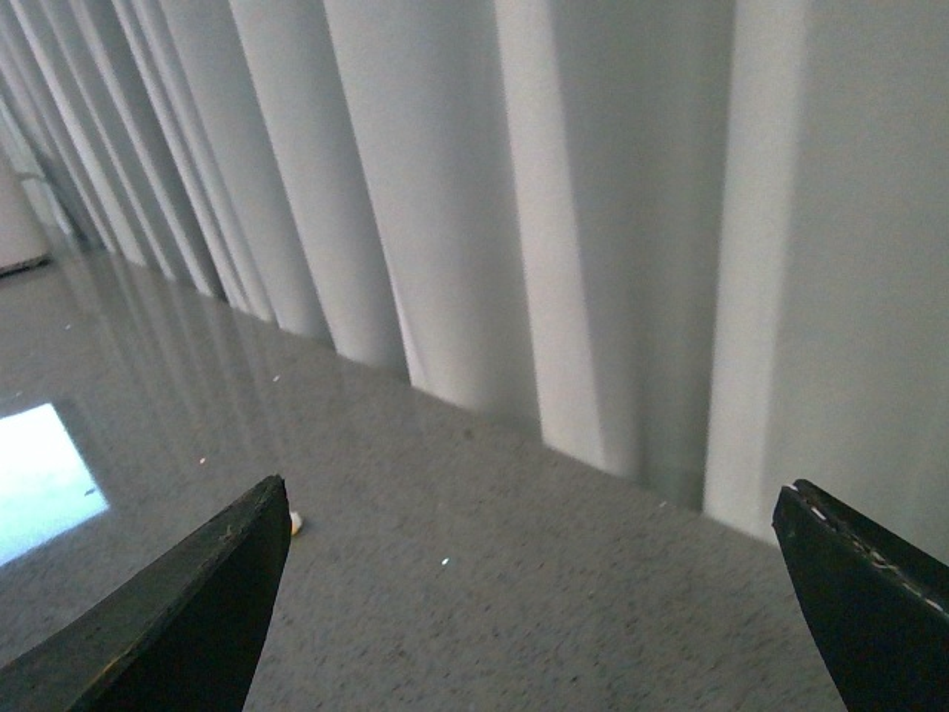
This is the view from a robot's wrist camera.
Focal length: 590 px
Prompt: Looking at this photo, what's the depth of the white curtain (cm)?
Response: 24.3

